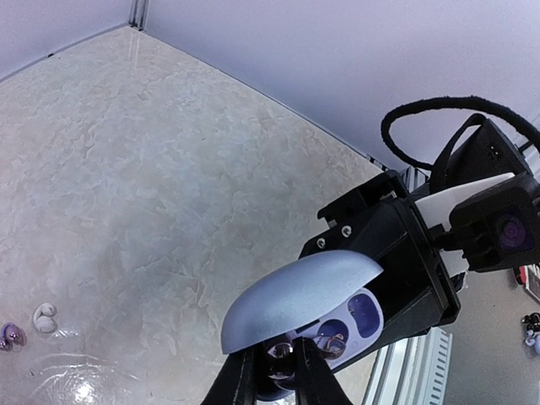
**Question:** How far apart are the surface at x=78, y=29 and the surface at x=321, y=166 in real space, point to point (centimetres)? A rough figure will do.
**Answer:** About 57 centimetres, straight-line.

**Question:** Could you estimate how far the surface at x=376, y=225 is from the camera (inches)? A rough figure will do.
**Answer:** 5 inches, roughly.

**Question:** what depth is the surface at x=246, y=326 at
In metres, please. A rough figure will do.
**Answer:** Somewhere near 0.08 metres.

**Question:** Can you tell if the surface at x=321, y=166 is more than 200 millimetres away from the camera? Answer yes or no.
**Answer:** Yes.

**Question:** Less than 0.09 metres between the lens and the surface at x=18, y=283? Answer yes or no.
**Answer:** No.

